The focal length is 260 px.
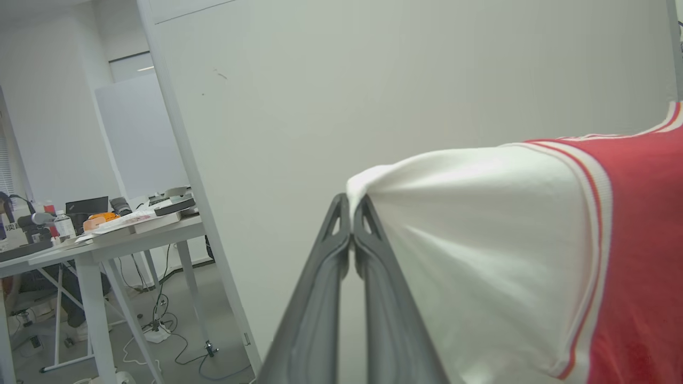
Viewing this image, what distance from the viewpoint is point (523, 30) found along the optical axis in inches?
20.26

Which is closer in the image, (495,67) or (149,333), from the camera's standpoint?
(495,67)

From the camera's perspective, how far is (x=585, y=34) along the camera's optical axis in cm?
50.5

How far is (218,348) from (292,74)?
1322mm

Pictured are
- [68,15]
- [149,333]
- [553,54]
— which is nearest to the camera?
[553,54]

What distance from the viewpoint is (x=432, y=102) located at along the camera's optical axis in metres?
0.537

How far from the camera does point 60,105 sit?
194.4 centimetres

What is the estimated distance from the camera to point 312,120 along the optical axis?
1.785 feet

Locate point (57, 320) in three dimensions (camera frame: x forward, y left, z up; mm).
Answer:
(1379, 1627, -781)

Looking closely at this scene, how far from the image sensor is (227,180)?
0.556m

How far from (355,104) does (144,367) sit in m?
1.538

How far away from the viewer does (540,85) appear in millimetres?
524

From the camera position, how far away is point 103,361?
69.2 centimetres

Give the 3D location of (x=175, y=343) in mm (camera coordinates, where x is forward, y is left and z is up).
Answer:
(1328, 870, -840)

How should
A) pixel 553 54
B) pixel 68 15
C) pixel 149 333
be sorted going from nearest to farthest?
pixel 553 54 → pixel 149 333 → pixel 68 15

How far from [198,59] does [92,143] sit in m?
2.275

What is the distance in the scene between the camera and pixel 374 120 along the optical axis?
1.788 ft

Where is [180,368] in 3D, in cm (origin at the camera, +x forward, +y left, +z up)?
(113.1, 72.7, -83.1)

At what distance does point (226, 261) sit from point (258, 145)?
26.8 cm

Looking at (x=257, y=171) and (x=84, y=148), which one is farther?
(x=84, y=148)

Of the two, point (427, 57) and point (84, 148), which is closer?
point (427, 57)

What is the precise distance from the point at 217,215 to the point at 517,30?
28.94 inches

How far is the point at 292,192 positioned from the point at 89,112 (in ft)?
7.994
